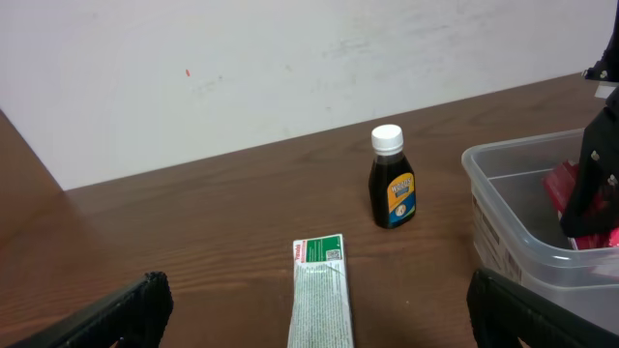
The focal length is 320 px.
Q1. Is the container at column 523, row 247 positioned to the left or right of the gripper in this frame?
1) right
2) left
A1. 1)

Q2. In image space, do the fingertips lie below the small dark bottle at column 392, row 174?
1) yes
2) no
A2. 1)

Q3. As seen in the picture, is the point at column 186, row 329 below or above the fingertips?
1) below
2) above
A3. 1)

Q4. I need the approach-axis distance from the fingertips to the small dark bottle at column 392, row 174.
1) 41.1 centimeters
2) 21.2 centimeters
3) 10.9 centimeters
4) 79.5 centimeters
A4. 2)

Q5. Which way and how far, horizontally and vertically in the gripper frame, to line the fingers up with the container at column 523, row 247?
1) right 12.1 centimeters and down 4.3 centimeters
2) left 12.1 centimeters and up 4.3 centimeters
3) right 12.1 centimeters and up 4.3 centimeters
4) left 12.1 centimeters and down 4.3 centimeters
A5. 1)

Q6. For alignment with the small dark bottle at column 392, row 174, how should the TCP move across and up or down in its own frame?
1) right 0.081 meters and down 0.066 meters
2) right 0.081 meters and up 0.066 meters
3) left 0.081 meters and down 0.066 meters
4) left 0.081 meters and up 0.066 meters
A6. 1)

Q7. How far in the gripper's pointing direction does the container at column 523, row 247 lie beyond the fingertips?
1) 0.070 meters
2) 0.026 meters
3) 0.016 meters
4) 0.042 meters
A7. 1)

